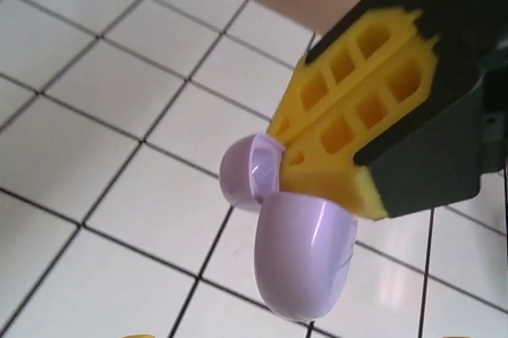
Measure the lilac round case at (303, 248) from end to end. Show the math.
Actual size ≈ 3.3 cm
Edge pixels: (290, 319), (313, 196)
Apparent size = sqrt((313 - 290)^2 + (319 - 196)^2) = 125 px
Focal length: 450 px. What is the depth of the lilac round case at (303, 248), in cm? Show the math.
Distance = focal length * actual size / apparent size = 450 * 3.3 / 125 = 11.9 cm
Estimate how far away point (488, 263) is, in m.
0.480
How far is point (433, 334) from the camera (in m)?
0.407
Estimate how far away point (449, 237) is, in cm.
48.1
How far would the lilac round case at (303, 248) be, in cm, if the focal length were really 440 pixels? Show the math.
Distance = focal length * actual size / apparent size = 440 * 3.3 / 125 = 11.6 cm
